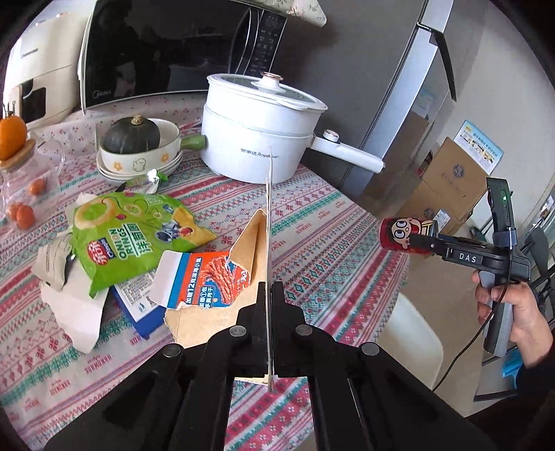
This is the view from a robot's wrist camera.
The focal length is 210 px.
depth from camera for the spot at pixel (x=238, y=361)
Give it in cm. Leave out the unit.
6.7
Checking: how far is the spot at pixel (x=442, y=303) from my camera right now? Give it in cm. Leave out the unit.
82.7
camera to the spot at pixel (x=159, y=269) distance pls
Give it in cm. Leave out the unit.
20.0
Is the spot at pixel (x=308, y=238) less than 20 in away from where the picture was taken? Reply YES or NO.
YES
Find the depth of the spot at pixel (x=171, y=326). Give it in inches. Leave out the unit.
6.8
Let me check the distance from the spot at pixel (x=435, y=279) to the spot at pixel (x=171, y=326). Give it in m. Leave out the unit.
1.309
